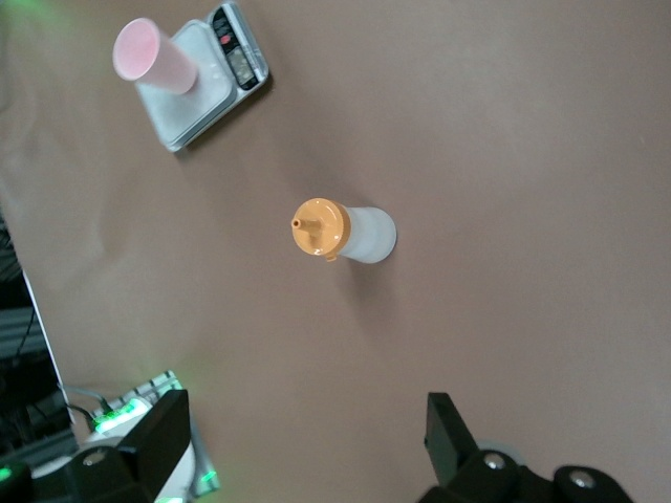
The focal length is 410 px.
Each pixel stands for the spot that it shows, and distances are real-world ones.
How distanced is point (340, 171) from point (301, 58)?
172 mm

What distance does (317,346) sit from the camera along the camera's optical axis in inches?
21.61

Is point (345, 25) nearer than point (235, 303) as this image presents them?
Yes

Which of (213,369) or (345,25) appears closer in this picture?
(345,25)

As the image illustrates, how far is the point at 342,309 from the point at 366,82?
0.30 meters

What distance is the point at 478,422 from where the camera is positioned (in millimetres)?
468

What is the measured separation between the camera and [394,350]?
0.51m

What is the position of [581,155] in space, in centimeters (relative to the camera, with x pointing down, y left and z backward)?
(-10.4, -25.9, -42.9)

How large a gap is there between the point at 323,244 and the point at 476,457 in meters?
0.27

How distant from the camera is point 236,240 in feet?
1.97

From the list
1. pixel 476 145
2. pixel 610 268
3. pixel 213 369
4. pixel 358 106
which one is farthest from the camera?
pixel 213 369

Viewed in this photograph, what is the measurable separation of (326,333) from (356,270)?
0.10 metres

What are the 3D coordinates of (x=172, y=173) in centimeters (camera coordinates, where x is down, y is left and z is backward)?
(-12.8, 26.5, -64.6)

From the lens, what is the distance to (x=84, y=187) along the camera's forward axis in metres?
0.73

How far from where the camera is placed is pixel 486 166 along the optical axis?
1.527 ft

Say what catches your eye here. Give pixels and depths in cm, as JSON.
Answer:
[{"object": "cup", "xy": [152, 58], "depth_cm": 50.5}, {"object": "scale", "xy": [225, 79], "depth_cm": 56.7}]

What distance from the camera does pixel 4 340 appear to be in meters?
1.33

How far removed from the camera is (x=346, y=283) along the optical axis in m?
0.53
